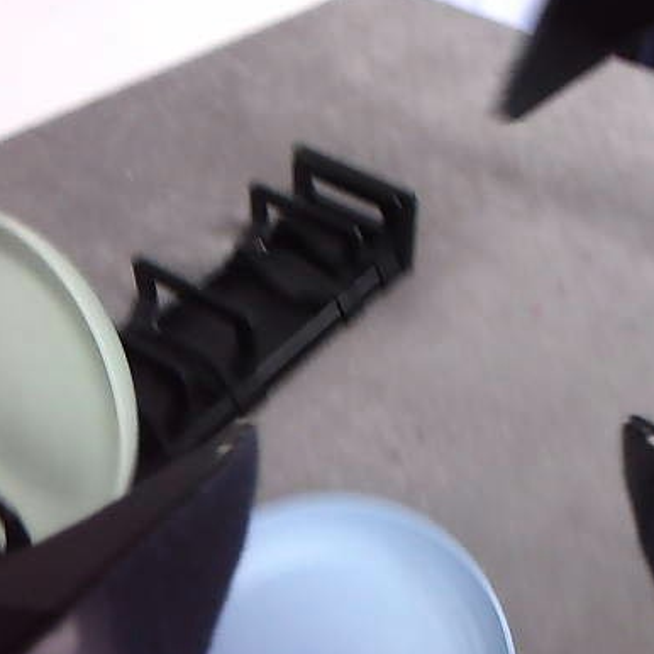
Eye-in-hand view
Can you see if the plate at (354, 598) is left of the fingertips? Yes
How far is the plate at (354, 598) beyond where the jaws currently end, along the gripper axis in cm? 22.9 cm
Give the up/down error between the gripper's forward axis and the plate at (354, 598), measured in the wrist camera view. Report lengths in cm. 24.1 cm down
